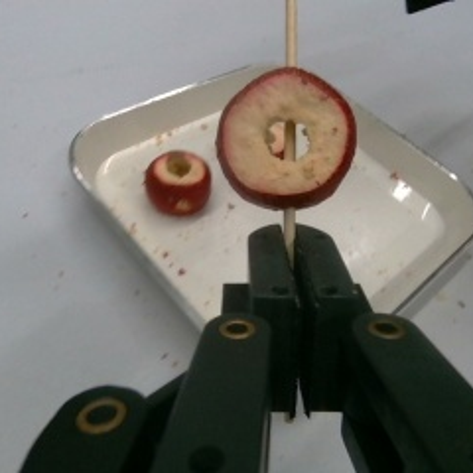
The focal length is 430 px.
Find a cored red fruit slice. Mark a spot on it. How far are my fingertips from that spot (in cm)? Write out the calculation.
Where the fingertips would meet: at (279, 264), depth ≈ 11.4 cm
Cored red fruit slice: at (286, 95), depth ≈ 7.8 cm
Ahead = object depth - fingertip depth = 7.8 - 11.4 = -3.6 cm
Right of the fingertips ≈ -0.2 cm
Down from the fingertips ≈ -3.3 cm
Distance = sqrt(ahead^2 + right^2 + down^2) = sqrt((-3.6)^2 + (-0.2)^2 + (-3.3)^2) = 4.9 cm
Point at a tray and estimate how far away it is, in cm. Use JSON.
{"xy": [401, 213], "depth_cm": 21.2}
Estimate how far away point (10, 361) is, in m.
0.14
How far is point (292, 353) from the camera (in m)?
0.07
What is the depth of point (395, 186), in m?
0.22
